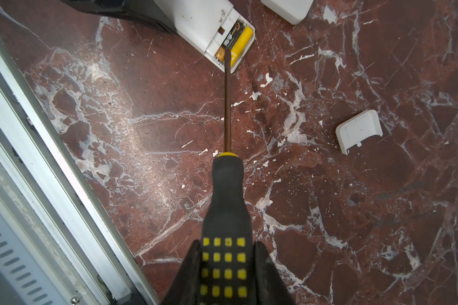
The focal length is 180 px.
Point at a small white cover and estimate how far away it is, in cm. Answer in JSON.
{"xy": [361, 126], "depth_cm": 24.0}
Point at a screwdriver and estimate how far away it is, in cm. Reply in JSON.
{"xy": [227, 266], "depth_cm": 6.7}
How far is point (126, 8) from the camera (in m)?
0.121
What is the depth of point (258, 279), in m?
0.061
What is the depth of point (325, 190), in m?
0.254
